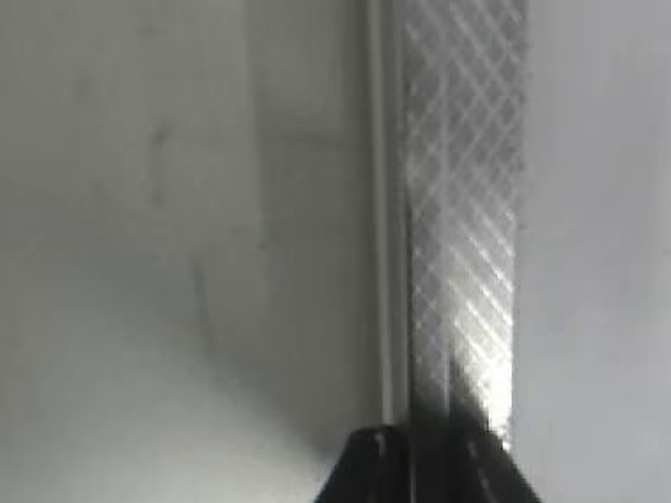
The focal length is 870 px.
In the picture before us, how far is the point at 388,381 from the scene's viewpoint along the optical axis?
120mm

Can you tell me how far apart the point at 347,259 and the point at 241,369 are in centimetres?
2.0

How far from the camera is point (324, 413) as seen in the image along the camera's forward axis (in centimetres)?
12.1

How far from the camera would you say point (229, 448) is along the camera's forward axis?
0.120 meters

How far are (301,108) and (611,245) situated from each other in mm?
48

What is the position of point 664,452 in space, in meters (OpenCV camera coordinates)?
(0.052, 0.032, 0.135)

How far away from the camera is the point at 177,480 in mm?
120

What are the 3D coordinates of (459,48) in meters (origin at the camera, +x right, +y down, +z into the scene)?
(0.015, -0.024, 0.102)

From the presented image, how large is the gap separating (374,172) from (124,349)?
0.039m

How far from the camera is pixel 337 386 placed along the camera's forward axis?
0.120 meters

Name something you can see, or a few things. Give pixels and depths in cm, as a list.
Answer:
- blackboard (464, 135): 10.6 cm

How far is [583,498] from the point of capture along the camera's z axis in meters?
0.135

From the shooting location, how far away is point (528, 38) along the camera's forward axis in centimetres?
10.7

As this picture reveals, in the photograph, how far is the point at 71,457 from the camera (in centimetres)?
11.7

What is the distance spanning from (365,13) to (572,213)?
0.039 m
